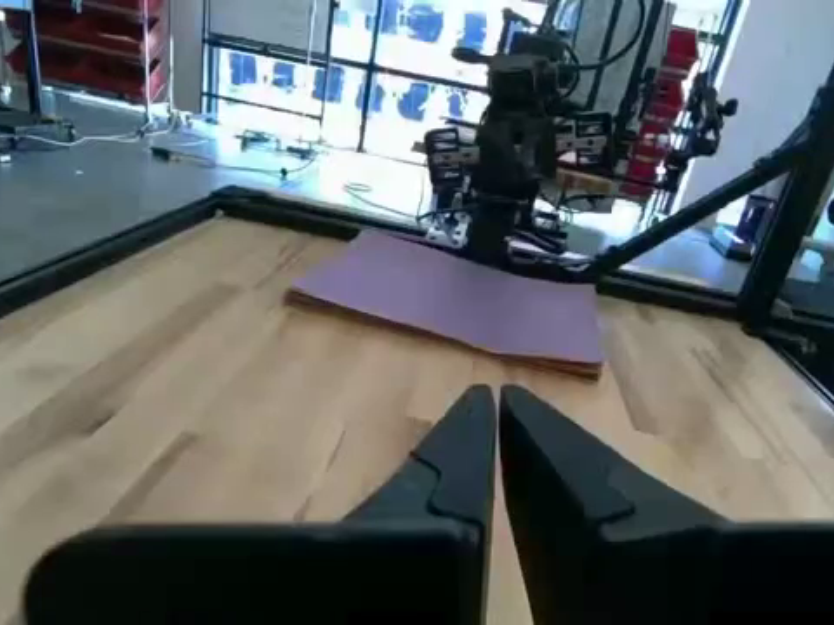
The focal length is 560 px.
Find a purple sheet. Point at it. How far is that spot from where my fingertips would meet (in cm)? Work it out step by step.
Where the fingertips would meet: at (501, 416), depth ≈ 11.0 cm
Purple sheet: at (523, 318), depth ≈ 59.9 cm
Ahead = object depth - fingertip depth = 59.9 - 11.0 = 48.9 cm
Right of the fingertips ≈ 6.9 cm
Down from the fingertips ≈ -1.9 cm
Straight-line distance = sqrt(ahead^2 + right^2 + down^2) = sqrt(48.9^2 + 6.9^2 + (-1.9)^2) = 49.4 cm
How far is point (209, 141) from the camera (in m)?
4.238
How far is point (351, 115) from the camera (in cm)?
400.8
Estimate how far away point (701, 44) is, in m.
2.994
